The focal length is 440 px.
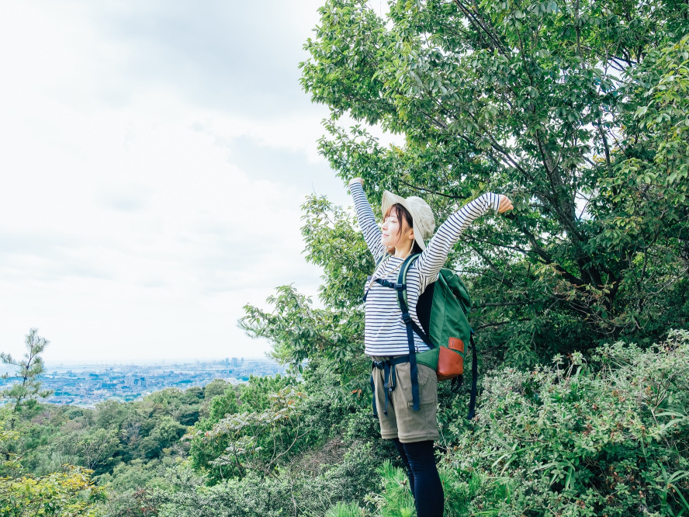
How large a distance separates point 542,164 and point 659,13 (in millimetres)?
2342

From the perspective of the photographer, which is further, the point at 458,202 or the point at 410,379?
the point at 458,202

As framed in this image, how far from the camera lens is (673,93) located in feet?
10.4

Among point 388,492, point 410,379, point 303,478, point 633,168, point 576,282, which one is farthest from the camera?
point 576,282

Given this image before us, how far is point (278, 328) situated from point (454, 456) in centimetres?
219

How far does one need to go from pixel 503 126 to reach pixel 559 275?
176 centimetres

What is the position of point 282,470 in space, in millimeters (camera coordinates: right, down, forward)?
(-734, 2497, 5184)

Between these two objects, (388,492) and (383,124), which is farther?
(383,124)

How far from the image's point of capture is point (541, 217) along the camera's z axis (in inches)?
205

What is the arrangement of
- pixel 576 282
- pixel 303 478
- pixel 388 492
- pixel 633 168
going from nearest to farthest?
pixel 388 492
pixel 633 168
pixel 303 478
pixel 576 282

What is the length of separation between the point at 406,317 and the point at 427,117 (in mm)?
3145

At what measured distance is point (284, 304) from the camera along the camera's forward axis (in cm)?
468

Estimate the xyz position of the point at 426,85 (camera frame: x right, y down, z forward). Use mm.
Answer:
(771, -1631, 4137)

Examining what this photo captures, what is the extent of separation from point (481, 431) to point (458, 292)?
1.18m

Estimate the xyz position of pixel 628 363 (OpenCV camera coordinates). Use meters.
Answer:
(2.12, 0.79, 3.28)

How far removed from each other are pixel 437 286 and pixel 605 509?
1.41 metres

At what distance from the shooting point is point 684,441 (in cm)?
245

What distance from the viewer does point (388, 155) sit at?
571cm

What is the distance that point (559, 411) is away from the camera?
8.45ft

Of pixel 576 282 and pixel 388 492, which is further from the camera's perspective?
pixel 576 282

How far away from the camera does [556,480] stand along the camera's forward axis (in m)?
2.45

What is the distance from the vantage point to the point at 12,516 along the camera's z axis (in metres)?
8.04

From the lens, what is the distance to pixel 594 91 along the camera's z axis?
410 cm
